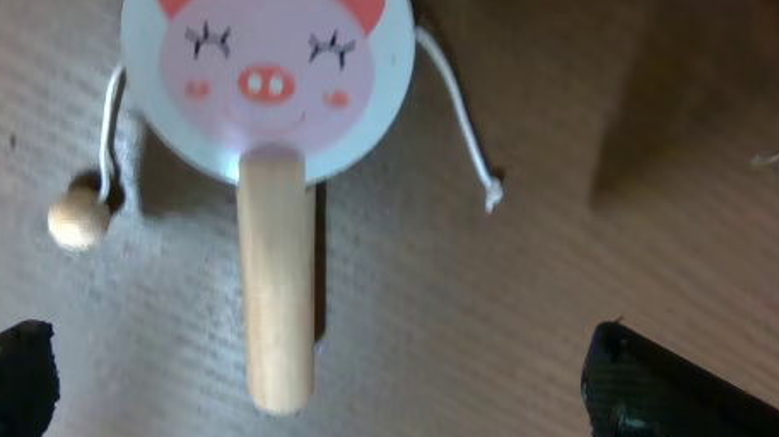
Drawing a vertical divider line midway between the wooden bead at (77, 214) and the pig-face rattle drum, which side of it is the wooden bead at (77, 214) on, left or right?
=> left
With x increasing to the right across the image, is the x-coordinate of the wooden bead at (77, 214) greater than that of the pig-face rattle drum?
=> no
If the screen darkens row by row starting at the top, which of the wooden bead at (77, 214) or the pig-face rattle drum goes dark first?
=> the pig-face rattle drum
